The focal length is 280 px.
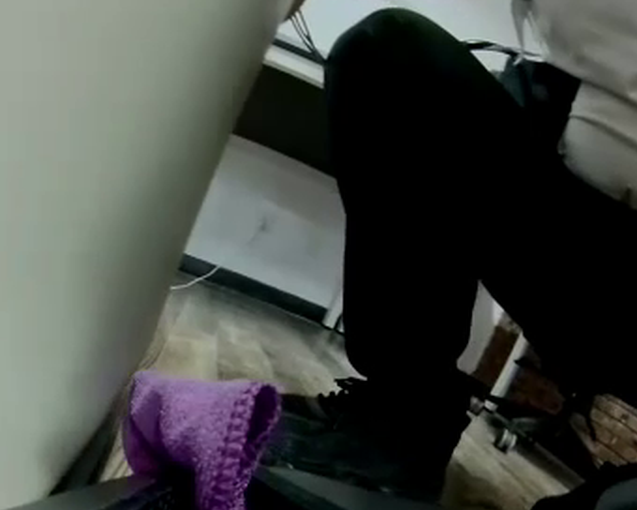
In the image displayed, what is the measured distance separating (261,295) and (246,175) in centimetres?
61.9

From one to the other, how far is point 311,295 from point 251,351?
3.337 ft

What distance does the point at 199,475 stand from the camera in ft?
0.206

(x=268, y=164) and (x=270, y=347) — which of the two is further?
(x=268, y=164)

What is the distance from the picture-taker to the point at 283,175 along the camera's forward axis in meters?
1.505

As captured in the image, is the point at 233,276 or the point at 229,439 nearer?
the point at 229,439

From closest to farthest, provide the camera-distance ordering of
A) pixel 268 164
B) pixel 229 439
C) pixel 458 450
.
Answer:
pixel 229 439 → pixel 458 450 → pixel 268 164

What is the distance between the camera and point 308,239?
1.557 metres

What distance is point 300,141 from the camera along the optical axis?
128.8cm

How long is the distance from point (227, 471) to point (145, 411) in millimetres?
40

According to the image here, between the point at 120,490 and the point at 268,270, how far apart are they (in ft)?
4.768

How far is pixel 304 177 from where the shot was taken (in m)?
1.543

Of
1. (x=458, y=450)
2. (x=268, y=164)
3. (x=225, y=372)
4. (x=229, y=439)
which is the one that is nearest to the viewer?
(x=229, y=439)

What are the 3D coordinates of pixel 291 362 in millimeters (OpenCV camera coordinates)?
(-52, 237, 606)

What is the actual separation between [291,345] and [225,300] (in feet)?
1.232

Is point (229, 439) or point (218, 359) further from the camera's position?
point (218, 359)

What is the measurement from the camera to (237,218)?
1.425 meters

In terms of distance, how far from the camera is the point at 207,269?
1364 mm

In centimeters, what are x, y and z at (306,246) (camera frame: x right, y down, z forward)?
(-6.3, -4.5, 155.4)

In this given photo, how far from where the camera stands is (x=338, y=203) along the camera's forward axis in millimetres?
1609

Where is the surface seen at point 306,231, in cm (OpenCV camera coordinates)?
(-6.2, -12.3, 155.2)

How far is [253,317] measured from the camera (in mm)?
928

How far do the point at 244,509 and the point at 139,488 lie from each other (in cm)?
3.7
